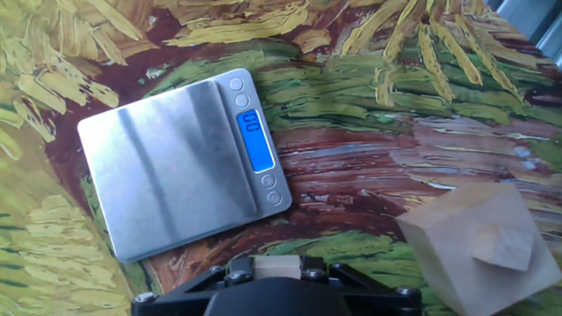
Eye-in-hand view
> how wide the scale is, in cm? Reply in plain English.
In reality, the scale is 12.5 centimetres wide.
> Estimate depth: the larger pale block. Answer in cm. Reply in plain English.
The camera depth at the larger pale block is 21.3 centimetres.
